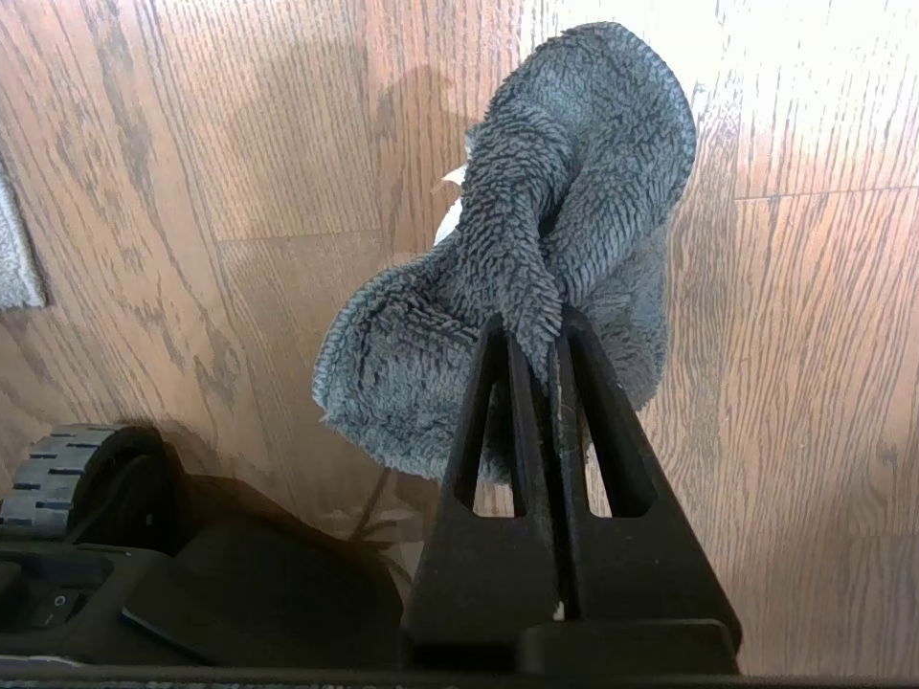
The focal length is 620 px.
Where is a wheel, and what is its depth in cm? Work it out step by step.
Position in the image: (64, 475)
Edge pixels: (40, 440), (96, 506)
Size in the image = √((96 - 40)² + (506 - 440)²) = 87 px
Physical size ≈ 6.4 cm
Depth = focal length · physical size / size in the image = 620 · 6.4 / 87 = 45.6 cm
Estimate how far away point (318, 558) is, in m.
0.54
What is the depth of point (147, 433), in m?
0.52
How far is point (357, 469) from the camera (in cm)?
54.6
